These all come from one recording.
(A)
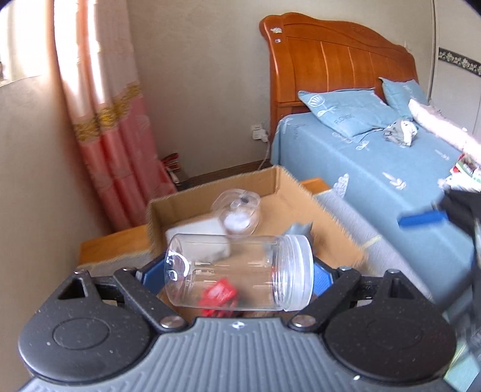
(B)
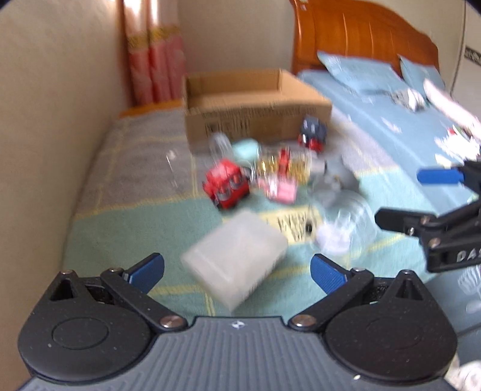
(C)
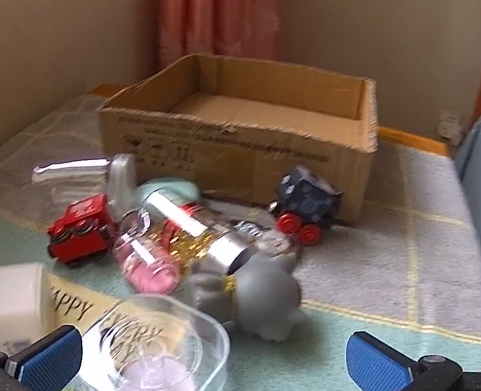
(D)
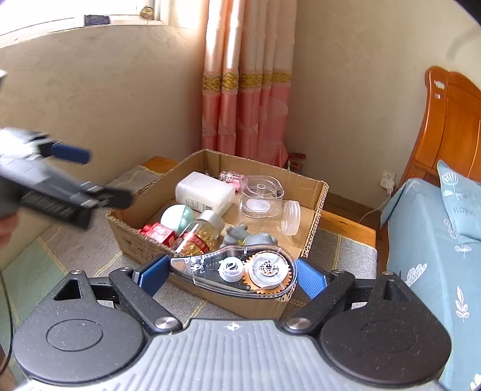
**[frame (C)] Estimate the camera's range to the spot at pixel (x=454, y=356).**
The depth is 0.248 metres.

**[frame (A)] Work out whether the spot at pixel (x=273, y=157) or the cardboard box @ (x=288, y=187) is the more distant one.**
I'd go with the spot at pixel (x=273, y=157).

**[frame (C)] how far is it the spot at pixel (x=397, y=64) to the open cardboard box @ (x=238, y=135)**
approx 1.215 metres

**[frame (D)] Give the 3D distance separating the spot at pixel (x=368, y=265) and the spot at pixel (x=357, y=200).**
Roughly 1.120 metres.

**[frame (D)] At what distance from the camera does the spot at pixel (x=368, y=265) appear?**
0.317 metres from the camera.

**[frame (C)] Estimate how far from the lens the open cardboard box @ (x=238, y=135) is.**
The open cardboard box @ (x=238, y=135) sits about 0.345 metres away.

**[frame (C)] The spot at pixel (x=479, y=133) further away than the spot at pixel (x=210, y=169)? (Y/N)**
Y

